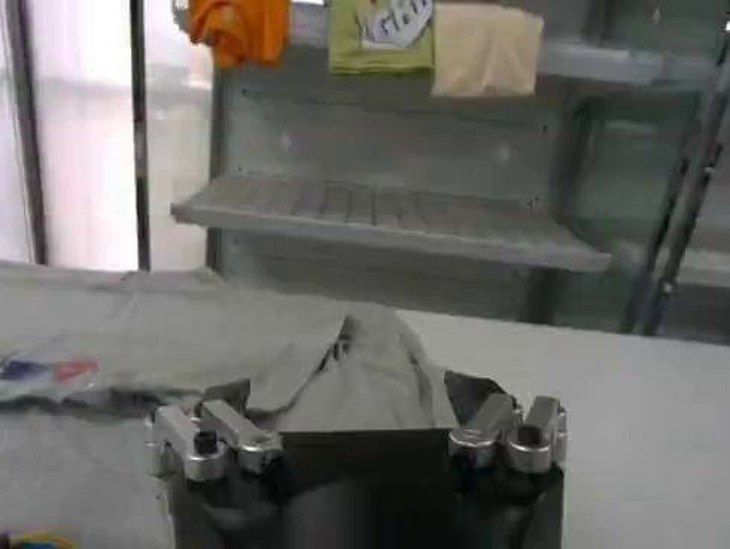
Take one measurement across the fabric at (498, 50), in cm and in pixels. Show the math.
Actual span ≈ 18.5 cm
Endpoints: (435, 48), (538, 52)
Span in pixels = √((538 - 435)² + (52 - 48)²) = 103 px
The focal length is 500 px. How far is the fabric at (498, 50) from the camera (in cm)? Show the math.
Distance = focal length × actual span / span in pixels = 500 × 18.5 / 103 = 89.8 cm
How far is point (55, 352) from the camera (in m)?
0.34
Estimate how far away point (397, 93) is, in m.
1.26
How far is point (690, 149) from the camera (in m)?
0.82
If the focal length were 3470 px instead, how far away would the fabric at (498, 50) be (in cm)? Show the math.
Distance = focal length × actual span / span in pixels = 3470 × 18.5 / 103 = 623.3 cm
